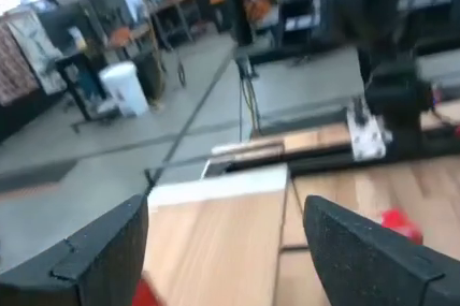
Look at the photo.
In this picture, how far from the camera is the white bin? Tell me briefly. Maybe 13.2 feet.
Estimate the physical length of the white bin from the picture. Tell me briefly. I'd guess 2.0 feet.
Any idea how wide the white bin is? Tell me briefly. My estimate is 1.2 feet.
